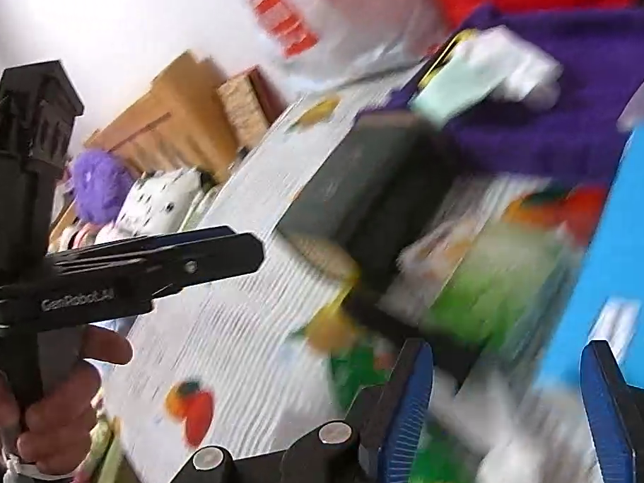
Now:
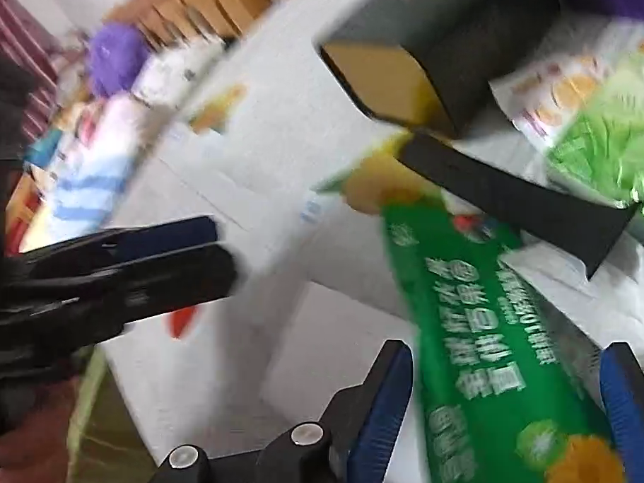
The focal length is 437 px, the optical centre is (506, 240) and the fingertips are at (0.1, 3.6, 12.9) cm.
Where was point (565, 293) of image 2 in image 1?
[442, 406]
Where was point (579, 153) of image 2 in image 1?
[448, 308]
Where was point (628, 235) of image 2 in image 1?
[484, 361]
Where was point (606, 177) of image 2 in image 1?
[465, 323]
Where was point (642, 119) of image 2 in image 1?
[487, 278]
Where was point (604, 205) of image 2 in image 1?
[461, 346]
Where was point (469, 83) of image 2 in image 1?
[381, 255]
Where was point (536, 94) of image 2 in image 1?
[429, 260]
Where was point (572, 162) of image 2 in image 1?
[444, 315]
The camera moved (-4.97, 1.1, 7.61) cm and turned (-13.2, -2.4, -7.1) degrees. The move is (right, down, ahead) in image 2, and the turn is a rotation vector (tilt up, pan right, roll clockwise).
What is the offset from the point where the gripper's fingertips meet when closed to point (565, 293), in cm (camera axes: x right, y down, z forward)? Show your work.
Same point in image 1: (442, 406)
Lens distortion: small
With the camera's turn undone = (442, 406) rotated by (13.2, 2.4, 7.1) degrees = (451, 291)
Disparity in x = 451 - 565 = -114 px
Pixels from centre = 451 - 506 = -55 px
Depth = (focal length * move right - pixels from centre * move ahead) / disparity = (437 * (-4.97) - (-55) * 7.61) / (-114) = (-2171.89 - (-418.55)) / (-114) = -1753.34 / (-114) = 15.4 cm
Right of the camera = (x - centre x) * depth / focal length = (565 - 506) * 15.4 / 437 = 2.1 cm
Down from the camera = (y - centre y) * depth / focal length = (293 - 240) * 15.4 / 437 = 1.9 cm
Offset = (right, down, depth) - fingertips = (2.1, 1.9, 15.4) - (0.1, 3.6, 12.9) = (2.0, -1.7, 2.5) cm
Would the fingertips close on that exact spot? no
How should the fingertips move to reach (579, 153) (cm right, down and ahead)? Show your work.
Same point in image 1: (448, 308)
Lens distortion: small
With the camera's turn undone = (448, 308) rotated by (13.2, 2.4, 7.1) degrees = (465, 200)
Disparity in x = 465 - 579 = -114 px
Pixels from centre = 465 - 506 = -41 px
Depth = (focal length * move right - pixels from centre * move ahead) / disparity = (437 * (-4.97) - (-41) * 7.61) / (-114) = (-2171.89 - (-312.01)) / (-114) = -1859.88 / (-114) = 16.3 cm
Right of the camera = (x - centre x) * depth / focal length = (579 - 506) * 16.3 / 437 = 2.7 cm
Down from the camera = (y - centre y) * depth / focal length = (153 - 240) * 16.3 / 437 = -3.2 cm
Offset = (right, down, depth) - fingertips = (2.7, -3.2, 16.3) - (0.1, 3.6, 12.9) = (2.6, -6.8, 3.4) cm
Would the fingertips close on that exact spot? no
